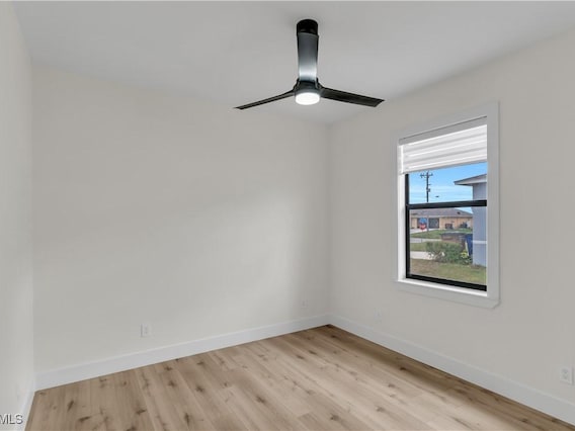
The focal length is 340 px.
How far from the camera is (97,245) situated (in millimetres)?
2933

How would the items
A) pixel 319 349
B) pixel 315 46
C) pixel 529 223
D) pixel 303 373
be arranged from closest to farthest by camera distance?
pixel 315 46 < pixel 529 223 < pixel 303 373 < pixel 319 349

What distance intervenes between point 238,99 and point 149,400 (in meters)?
2.80

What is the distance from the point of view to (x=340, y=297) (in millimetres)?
4313

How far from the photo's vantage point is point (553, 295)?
2440mm

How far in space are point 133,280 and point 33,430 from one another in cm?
124

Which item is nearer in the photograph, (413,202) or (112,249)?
(112,249)

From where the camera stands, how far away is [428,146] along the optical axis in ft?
10.9

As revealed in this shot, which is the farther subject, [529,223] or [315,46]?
[529,223]

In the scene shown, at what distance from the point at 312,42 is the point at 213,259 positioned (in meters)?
2.28

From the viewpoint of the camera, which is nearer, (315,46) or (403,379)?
(315,46)

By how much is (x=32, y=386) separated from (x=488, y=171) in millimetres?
3942

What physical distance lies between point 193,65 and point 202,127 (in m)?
0.84

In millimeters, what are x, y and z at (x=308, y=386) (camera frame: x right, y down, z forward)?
(166, 1395, 2794)

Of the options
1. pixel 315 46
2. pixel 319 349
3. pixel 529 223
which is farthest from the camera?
pixel 319 349

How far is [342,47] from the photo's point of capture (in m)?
2.50

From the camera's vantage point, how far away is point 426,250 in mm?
3537

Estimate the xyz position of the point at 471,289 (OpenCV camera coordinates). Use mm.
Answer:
(1581, 643, 3013)

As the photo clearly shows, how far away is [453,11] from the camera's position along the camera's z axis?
2089mm

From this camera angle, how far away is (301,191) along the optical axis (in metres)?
4.26

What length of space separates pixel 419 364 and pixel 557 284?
1378 mm

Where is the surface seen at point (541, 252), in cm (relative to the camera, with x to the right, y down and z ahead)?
(180, 26, 250)

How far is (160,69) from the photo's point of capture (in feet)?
9.14
